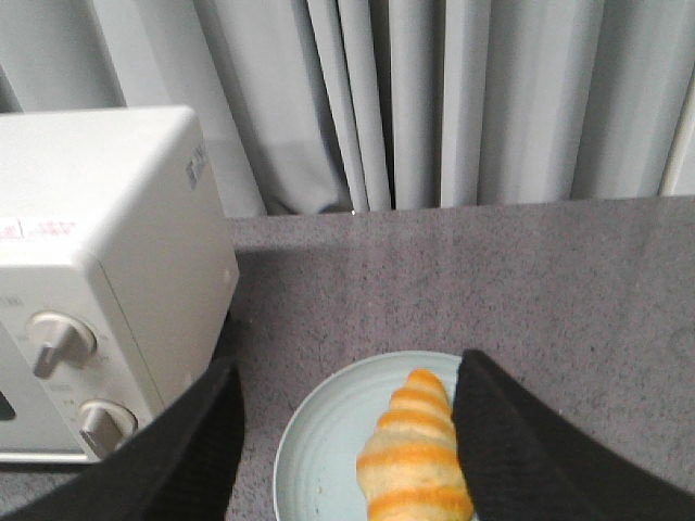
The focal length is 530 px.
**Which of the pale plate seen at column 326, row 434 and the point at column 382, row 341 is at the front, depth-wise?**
pale plate seen at column 326, row 434

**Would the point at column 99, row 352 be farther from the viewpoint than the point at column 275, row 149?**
No.

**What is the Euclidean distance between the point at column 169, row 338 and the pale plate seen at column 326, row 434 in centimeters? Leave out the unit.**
13.9

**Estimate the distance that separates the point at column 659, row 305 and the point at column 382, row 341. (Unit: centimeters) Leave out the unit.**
25.6

